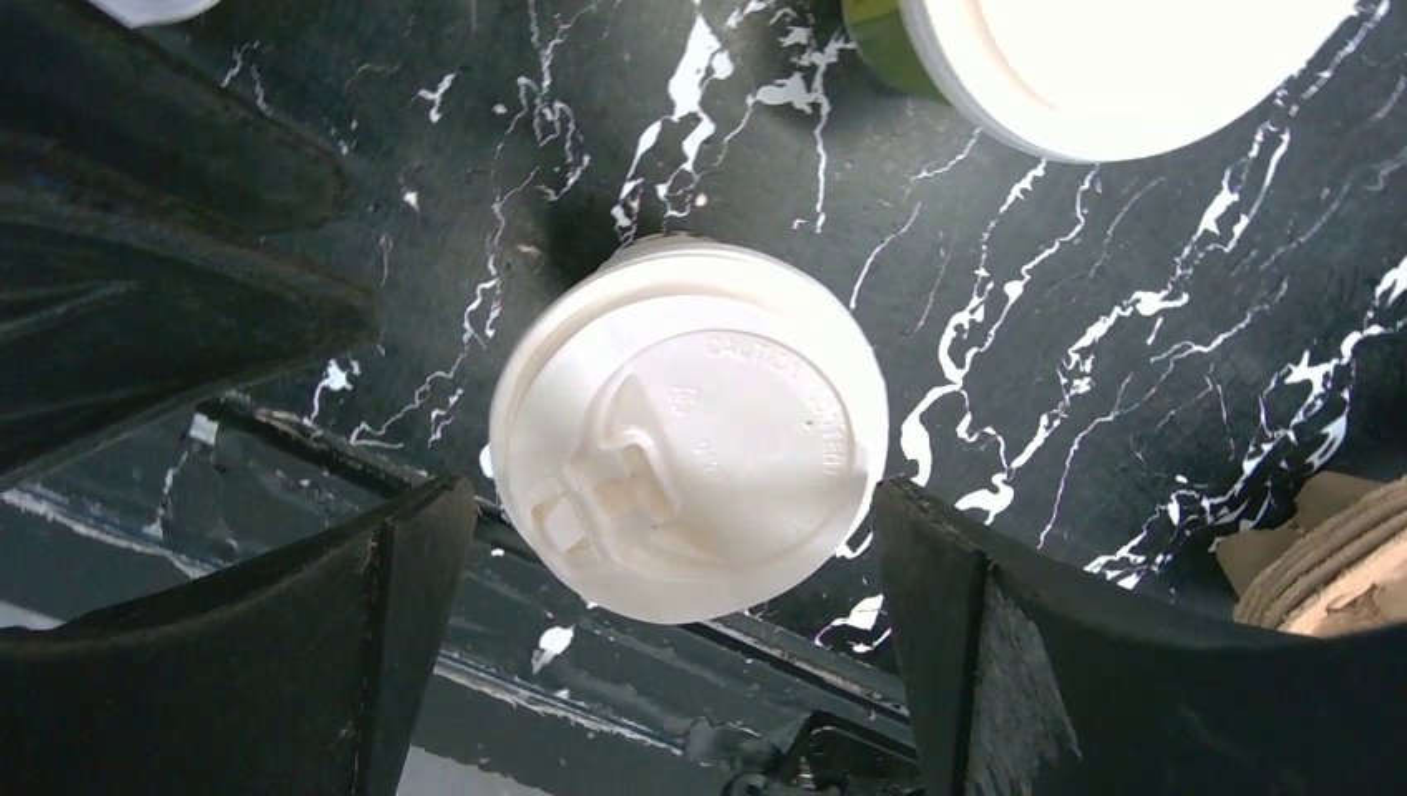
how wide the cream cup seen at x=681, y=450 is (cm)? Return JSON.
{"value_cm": 8.4}
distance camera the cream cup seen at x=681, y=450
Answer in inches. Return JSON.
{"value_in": 5.9}
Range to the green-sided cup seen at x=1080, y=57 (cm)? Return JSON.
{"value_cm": 13.1}
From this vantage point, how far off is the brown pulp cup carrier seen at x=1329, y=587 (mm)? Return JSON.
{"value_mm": 263}
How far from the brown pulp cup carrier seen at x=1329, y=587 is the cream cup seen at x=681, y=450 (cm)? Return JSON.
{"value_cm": 26.9}
